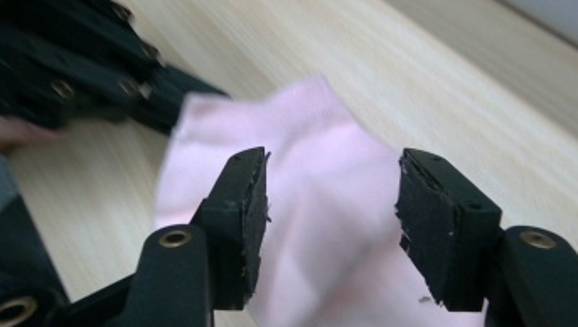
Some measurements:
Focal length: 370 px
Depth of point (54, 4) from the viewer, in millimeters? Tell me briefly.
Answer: The depth of point (54, 4) is 141 mm.
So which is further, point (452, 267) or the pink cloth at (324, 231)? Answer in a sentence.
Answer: Of point (452, 267) and the pink cloth at (324, 231), the more remote from the camera is the pink cloth at (324, 231).
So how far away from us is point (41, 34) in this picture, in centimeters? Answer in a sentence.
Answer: Relative to the camera, point (41, 34) sits at a depth of 14.5 cm.
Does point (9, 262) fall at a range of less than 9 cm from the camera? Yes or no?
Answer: no
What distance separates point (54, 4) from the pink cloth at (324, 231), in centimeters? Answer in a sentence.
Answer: The segment joining point (54, 4) and the pink cloth at (324, 231) has a length of 13.7 cm.
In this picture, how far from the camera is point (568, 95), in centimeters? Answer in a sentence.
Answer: The estimated depth of point (568, 95) from the camera is 16.7 cm.
